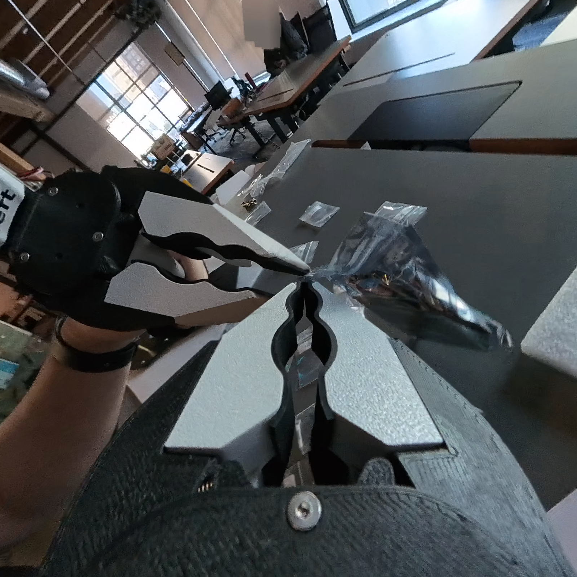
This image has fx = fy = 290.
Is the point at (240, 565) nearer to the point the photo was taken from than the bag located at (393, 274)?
Yes
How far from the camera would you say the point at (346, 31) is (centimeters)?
~447.6 cm
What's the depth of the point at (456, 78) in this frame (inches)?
~17.1 in
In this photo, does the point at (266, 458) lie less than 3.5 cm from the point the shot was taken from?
No
